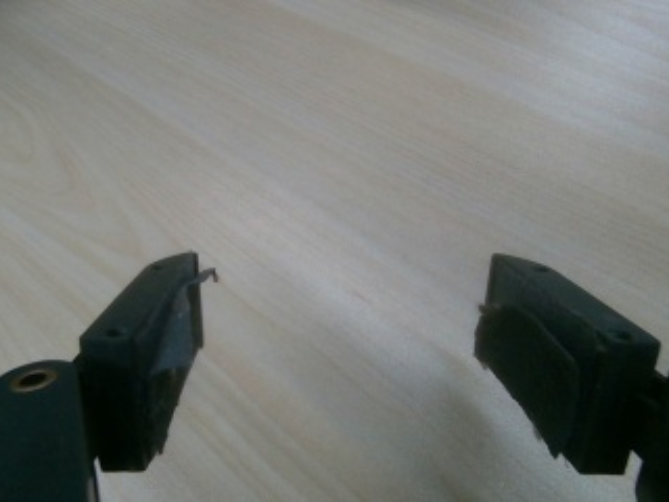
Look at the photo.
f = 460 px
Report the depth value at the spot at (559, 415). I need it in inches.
3.1
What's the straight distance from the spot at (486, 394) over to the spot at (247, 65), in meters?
0.158
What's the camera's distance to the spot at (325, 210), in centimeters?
16.0
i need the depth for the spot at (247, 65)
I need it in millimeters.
194
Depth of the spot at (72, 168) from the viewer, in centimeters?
17.6
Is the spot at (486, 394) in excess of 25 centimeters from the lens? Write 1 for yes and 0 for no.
0
